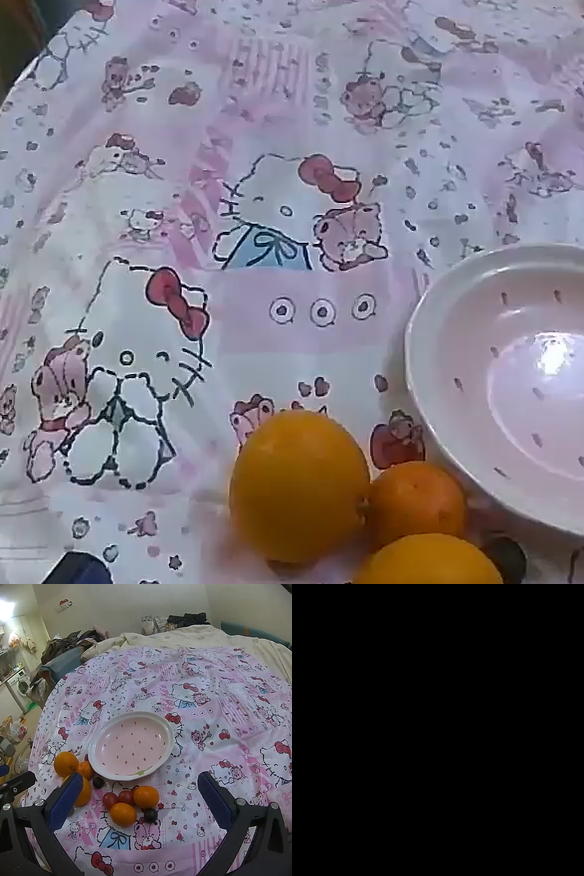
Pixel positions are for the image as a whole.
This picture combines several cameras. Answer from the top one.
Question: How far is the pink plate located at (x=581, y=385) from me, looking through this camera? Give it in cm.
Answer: 31.0 centimetres

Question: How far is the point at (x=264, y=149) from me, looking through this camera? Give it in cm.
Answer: 46.5 centimetres

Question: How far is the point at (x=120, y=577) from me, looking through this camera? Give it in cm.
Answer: 22.0 centimetres

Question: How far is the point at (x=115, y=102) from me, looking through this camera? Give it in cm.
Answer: 48.5 centimetres

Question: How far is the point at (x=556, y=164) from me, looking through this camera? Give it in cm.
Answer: 44.9 centimetres

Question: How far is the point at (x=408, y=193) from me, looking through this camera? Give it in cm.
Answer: 41.1 centimetres

